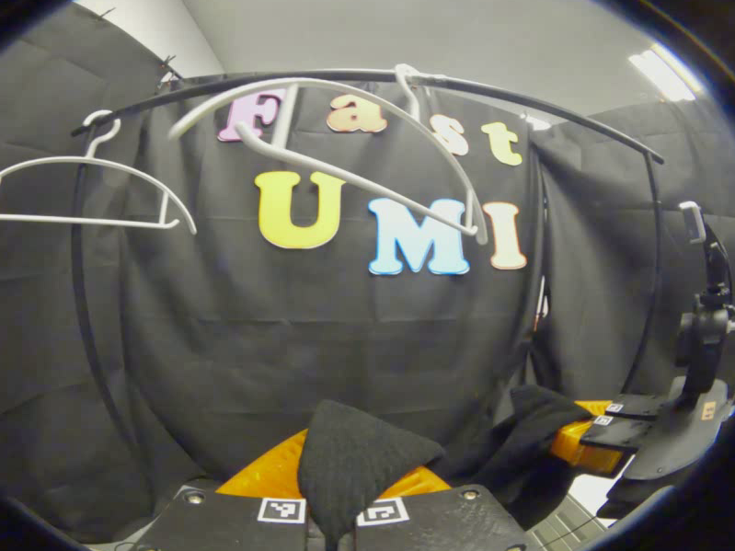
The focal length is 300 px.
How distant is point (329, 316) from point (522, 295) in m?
0.725

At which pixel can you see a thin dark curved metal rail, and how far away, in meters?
[526, 101], 0.271 meters

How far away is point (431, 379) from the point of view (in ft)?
3.143

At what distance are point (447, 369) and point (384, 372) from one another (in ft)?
0.758

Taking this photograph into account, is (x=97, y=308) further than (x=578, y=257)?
No

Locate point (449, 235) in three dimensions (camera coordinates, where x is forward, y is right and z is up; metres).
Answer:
(1.023, 0.297, 0.160)

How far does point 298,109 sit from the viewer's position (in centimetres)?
100.1

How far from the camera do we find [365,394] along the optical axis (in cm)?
91.9

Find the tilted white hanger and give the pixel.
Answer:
[378,182]

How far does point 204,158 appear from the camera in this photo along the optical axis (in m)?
0.870

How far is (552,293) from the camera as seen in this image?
3.166 ft

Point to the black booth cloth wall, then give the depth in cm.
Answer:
(331,348), 92.5 cm

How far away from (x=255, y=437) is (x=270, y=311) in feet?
1.726

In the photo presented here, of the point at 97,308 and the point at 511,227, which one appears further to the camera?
the point at 511,227

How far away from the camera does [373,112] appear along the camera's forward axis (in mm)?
1067

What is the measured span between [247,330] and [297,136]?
836mm

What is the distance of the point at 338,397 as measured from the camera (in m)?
0.904

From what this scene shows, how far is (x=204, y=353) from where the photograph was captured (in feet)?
2.738

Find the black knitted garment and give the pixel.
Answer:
(353,467)

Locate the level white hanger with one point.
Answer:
[78, 191]

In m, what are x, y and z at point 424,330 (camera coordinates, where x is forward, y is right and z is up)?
(0.978, 0.198, -0.212)
